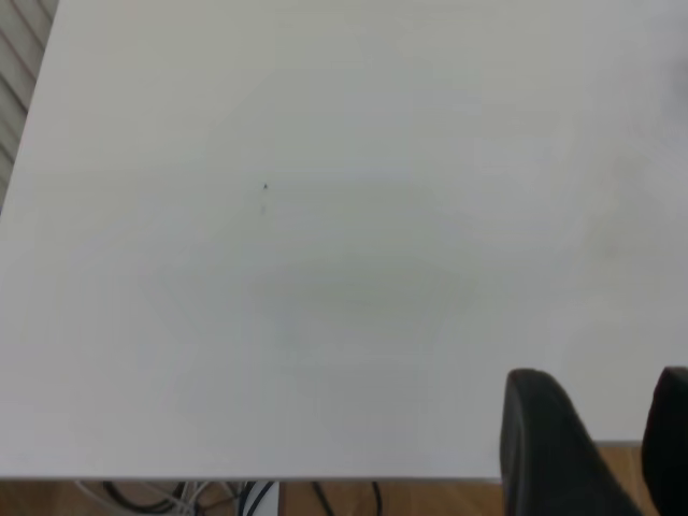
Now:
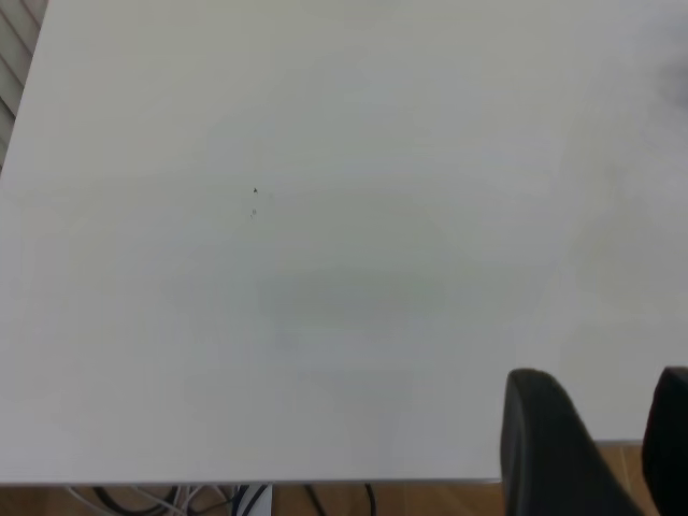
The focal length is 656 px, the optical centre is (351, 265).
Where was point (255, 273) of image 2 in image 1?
[261, 268]
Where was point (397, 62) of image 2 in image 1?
[406, 59]
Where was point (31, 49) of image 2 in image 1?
[43, 43]
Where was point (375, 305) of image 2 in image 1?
[380, 302]
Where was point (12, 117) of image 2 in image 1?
[23, 110]
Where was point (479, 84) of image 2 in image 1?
[489, 81]
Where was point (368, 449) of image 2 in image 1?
[370, 445]
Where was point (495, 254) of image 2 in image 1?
[501, 252]
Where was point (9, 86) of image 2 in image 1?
[20, 78]
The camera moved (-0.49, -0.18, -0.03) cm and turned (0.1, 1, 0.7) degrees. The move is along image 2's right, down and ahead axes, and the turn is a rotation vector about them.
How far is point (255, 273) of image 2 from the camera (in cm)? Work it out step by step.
Match in image 1: (261, 268)
Lens distortion: small
With the camera's turn undone = (261, 268) rotated by (-0.1, -1, -0.7) degrees = (249, 270)
Shift in x = 249 - 255 = -6 px, too small to triangulate
Depth ~ 52.5 cm
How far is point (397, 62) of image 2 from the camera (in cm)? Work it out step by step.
Match in image 1: (406, 59)
Lens distortion: small
With the camera's turn undone = (406, 59) rotated by (-0.1, -1, -0.7) degrees = (392, 60)
Shift in x = 392 - 397 = -5 px, too small to triangulate
Depth ~ 61.6 cm
